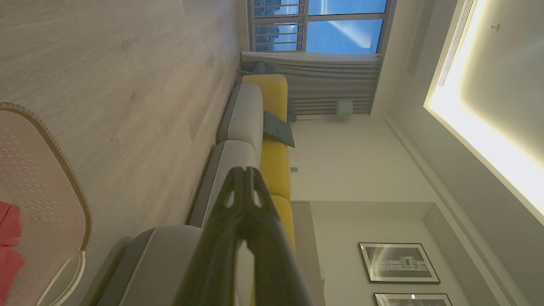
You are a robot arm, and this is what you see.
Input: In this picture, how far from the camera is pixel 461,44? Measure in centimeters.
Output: 318.4 cm
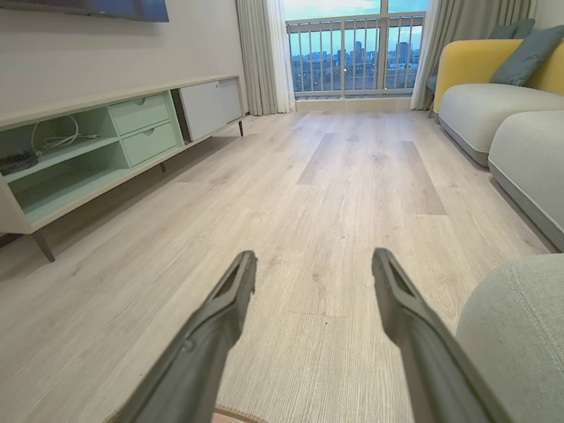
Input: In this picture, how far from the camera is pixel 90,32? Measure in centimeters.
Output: 163.5 cm
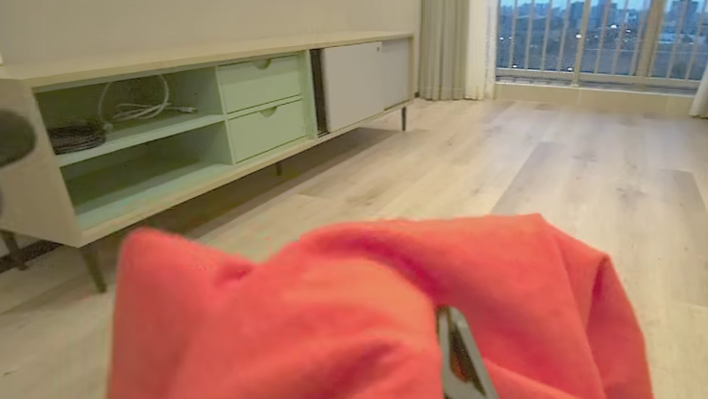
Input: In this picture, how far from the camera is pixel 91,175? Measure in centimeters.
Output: 157.3 cm
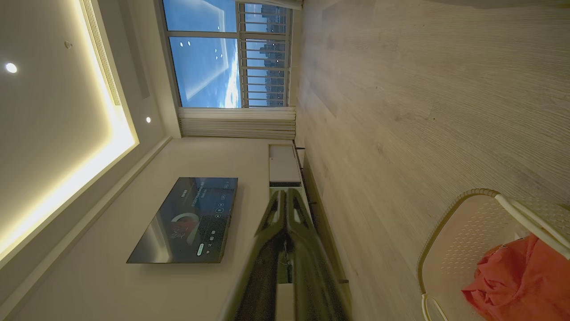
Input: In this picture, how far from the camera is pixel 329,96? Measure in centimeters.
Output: 184.2 cm
